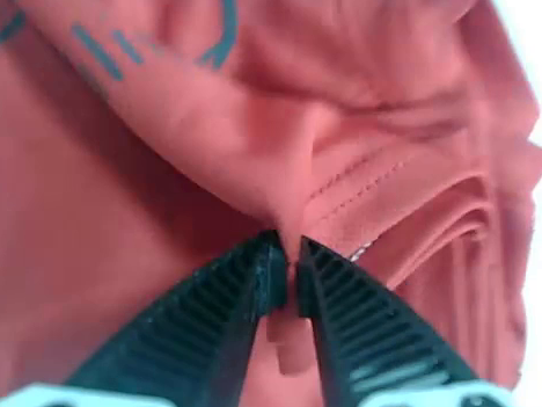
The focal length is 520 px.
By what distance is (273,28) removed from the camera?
172mm

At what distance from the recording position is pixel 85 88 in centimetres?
16.1

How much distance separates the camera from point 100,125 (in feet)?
0.53

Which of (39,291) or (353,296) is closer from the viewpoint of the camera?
(353,296)

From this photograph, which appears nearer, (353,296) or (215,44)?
(353,296)

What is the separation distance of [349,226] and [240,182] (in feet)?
0.13

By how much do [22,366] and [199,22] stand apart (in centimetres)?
11.3

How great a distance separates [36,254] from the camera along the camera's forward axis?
155 millimetres

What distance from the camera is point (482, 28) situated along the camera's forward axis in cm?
19.0

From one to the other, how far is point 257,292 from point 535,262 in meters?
0.16

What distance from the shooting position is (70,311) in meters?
0.15

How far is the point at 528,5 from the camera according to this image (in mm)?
226

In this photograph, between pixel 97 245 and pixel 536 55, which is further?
pixel 536 55

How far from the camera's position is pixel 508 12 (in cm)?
22.5

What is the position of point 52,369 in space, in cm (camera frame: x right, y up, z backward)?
(-5.9, -4.5, -15.0)

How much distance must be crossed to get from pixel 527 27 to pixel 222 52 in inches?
5.81

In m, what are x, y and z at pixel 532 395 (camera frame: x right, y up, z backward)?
(0.117, -0.086, -0.231)

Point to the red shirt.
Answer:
(315, 115)
